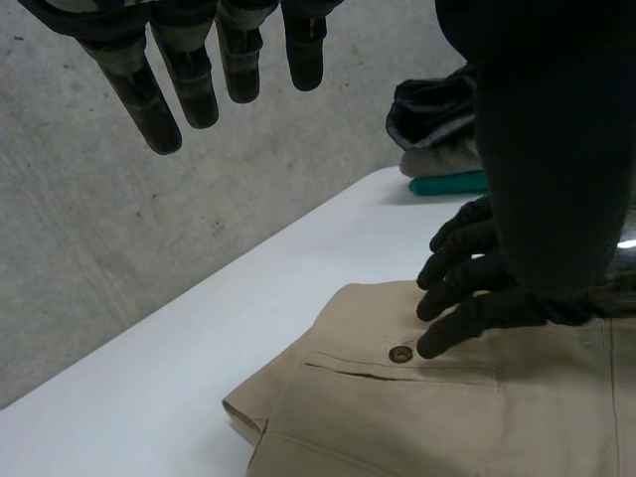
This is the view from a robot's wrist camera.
Operator: Distance from camera: which is greater, the point at <327, 236> or the cloth seen at <427, 418>?
Robot: the point at <327, 236>
Operator: Next: the point at <252, 270> or the point at <393, 169>, which is closer to the camera?
Robot: the point at <252, 270>
Operator: i need the depth for the point at <163, 333>
[centimeters]
Robot: 54.6 centimetres
Operator: Straight-line distance, the point at <564, 374> to the cloth seen at <427, 418>, in centimeters?
Robot: 9.3 centimetres
Operator: Seen from the camera, which is farther off, the point at <463, 166> or the point at <584, 385>?
Robot: the point at <463, 166>
Operator: How far does the camera sit from the point at <564, 374>, in centimeters?
Robot: 24.8 centimetres
